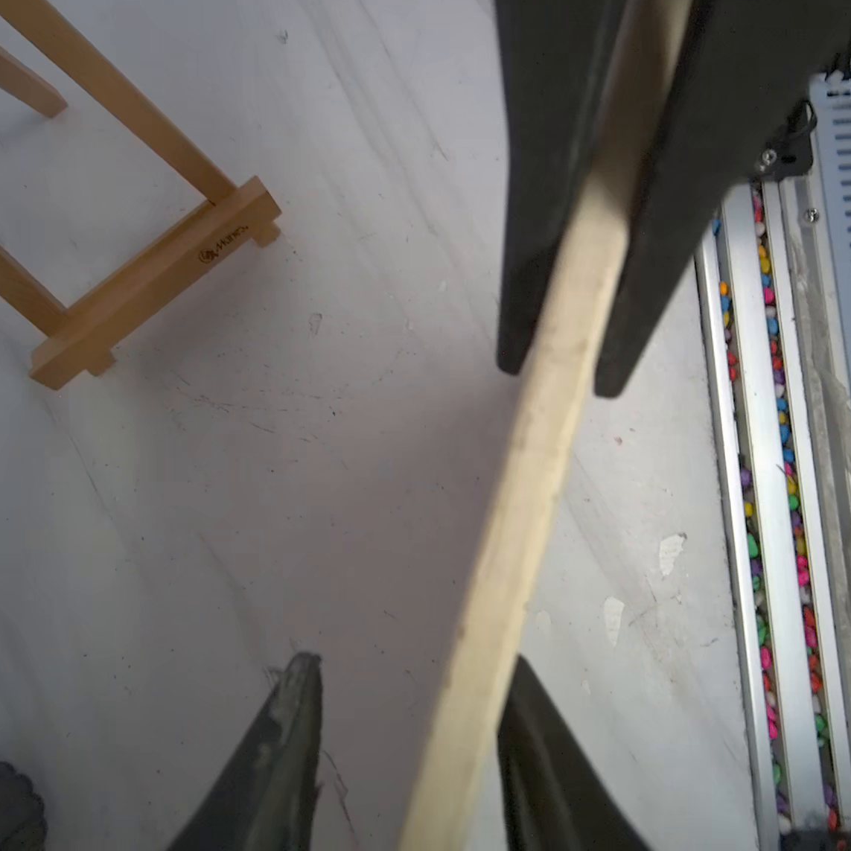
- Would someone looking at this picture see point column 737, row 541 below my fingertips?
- no
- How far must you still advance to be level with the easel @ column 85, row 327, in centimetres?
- around 24.9 cm
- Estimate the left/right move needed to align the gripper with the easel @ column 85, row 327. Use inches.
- left by 8.4 in
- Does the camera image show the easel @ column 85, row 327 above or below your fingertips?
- above
